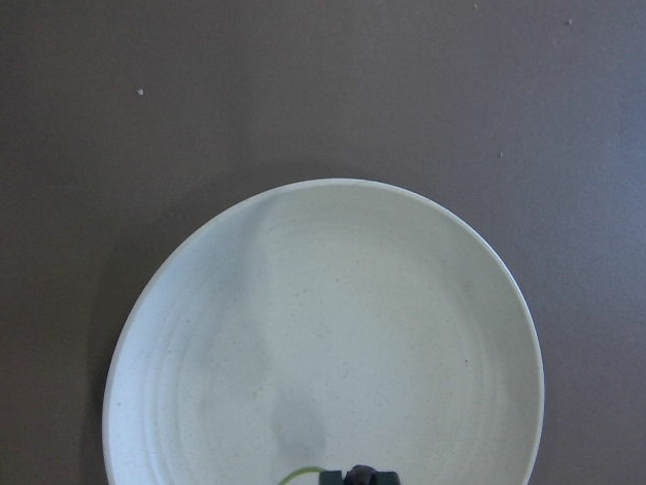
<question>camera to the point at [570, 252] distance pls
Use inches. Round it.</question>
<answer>That's 11 inches.</answer>
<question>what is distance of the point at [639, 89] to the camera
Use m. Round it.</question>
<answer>Estimated at 0.29 meters.</answer>
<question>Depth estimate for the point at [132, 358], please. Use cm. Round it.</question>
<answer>Maybe 19 centimeters.</answer>
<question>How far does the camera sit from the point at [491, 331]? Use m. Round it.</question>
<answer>Roughly 0.24 meters.</answer>
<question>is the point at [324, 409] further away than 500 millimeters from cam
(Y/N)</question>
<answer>N.</answer>
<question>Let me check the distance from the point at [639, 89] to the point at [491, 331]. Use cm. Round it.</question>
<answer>It comes to 18 centimeters.</answer>
